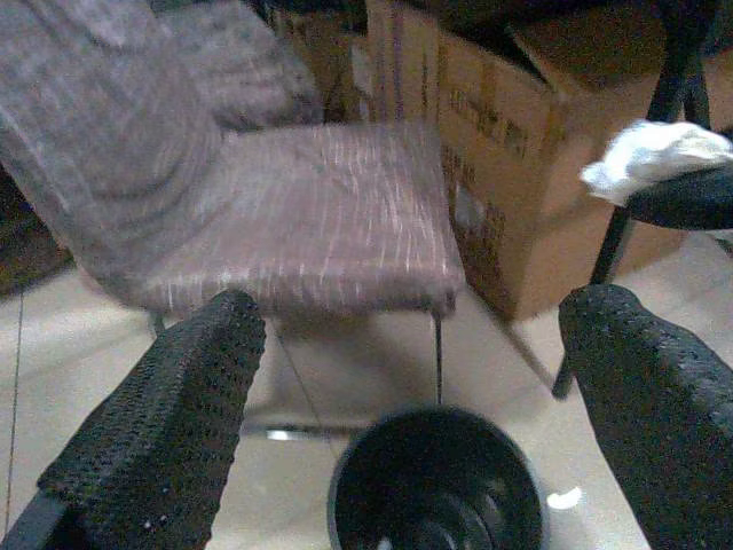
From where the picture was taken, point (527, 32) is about 0.67 metres away.
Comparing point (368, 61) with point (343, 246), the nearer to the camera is point (343, 246).
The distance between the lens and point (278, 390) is 0.90 metres.
